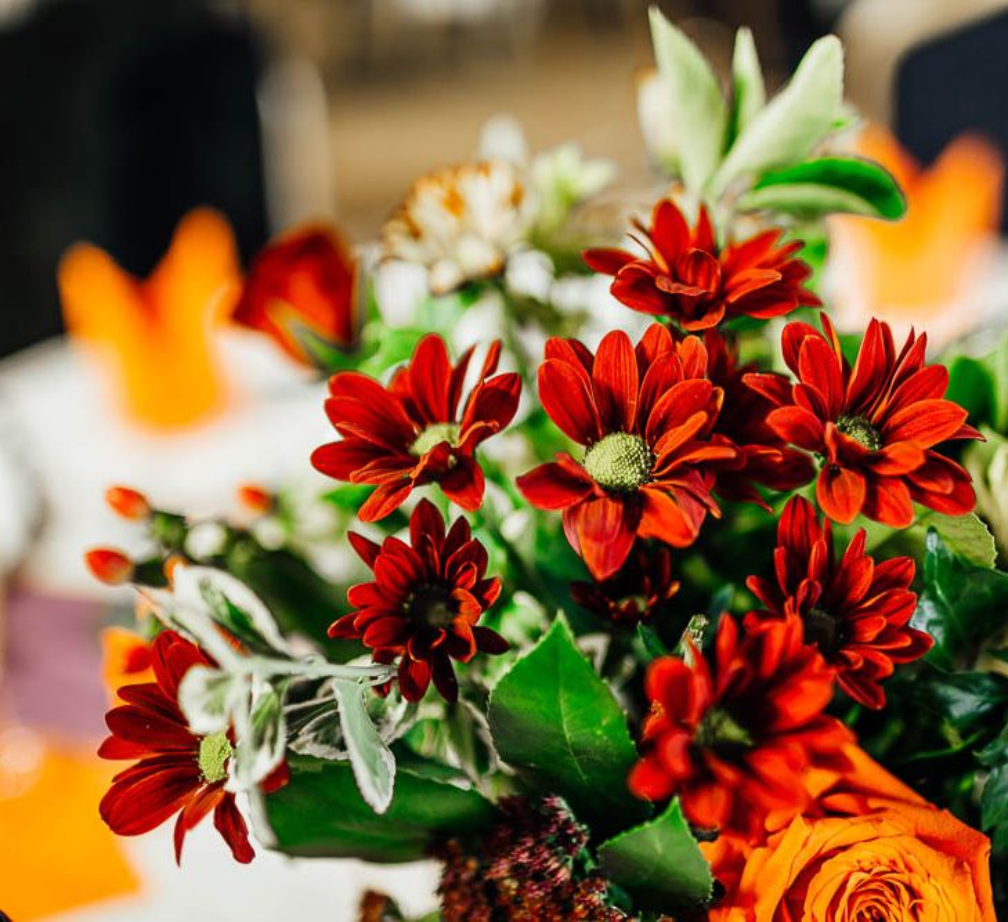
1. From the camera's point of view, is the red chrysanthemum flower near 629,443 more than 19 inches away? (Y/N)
N
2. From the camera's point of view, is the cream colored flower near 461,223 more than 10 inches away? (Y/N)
Y
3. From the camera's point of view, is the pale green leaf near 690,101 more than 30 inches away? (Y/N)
N
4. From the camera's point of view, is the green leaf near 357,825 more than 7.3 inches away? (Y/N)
Y
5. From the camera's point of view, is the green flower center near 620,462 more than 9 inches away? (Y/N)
Y
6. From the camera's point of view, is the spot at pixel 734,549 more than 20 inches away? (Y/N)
N
